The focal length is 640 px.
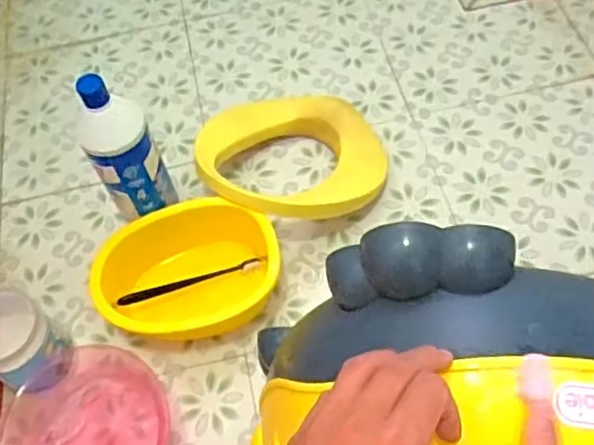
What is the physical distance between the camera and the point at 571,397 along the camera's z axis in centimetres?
34.2

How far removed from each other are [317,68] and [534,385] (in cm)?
75.7

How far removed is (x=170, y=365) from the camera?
763mm

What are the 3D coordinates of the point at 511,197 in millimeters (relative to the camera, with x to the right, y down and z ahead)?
(290, -34, 858)

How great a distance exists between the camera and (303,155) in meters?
0.915

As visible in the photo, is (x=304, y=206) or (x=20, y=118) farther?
(x=20, y=118)

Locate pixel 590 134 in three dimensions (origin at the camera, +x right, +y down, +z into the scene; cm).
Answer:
(42.0, -12.5, 90.5)

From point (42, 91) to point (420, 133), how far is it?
1.955ft

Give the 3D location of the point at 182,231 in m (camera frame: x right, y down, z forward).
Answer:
(-0.140, 0.011, 0.781)

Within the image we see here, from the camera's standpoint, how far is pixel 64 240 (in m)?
0.866

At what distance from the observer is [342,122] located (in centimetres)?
88.0

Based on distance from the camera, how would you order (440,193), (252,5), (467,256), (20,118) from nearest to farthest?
(467,256) → (440,193) → (20,118) → (252,5)

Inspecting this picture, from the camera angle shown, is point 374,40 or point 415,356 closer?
point 415,356

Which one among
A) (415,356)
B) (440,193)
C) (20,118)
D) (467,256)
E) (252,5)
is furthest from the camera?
(252,5)

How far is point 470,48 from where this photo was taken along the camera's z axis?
1.014 metres

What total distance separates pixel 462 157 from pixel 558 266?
0.655ft

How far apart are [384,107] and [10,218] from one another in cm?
55.9

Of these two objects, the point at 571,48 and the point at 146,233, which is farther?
the point at 571,48

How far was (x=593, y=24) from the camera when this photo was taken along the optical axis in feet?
3.400

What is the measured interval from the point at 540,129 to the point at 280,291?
0.450 metres

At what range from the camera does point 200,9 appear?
1.095 meters

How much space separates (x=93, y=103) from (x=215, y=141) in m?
0.207

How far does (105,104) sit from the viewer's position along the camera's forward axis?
65.1 cm
